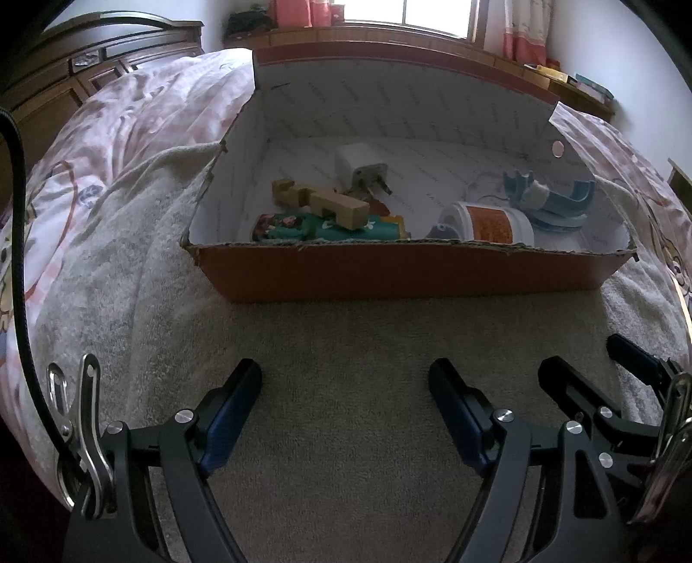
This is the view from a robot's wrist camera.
Please tell me the depth of the white charger plug as seen from the camera. Use inches. Answer 'missing' if you can't see it. 5.7 inches.
Locate the blue curved holder and estimate the distance from the camera (inches). Answer 'missing' if you can't see it. (x=549, y=204), 4.6 inches
